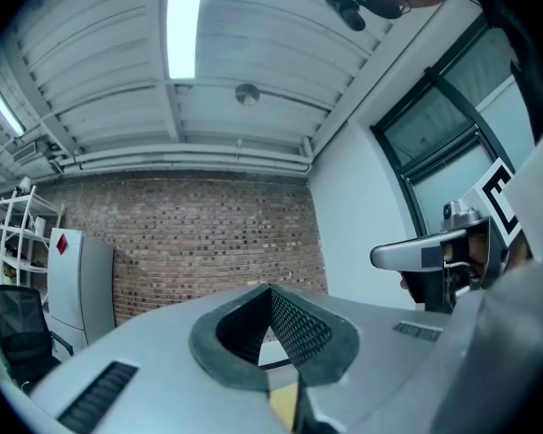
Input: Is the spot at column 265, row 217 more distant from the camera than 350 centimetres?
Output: No
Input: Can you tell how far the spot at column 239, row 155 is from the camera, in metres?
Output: 1.535
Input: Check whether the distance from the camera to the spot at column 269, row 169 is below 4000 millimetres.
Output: Yes
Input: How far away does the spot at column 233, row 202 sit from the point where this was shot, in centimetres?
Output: 165.2
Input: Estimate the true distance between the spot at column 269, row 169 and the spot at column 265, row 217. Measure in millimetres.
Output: 640
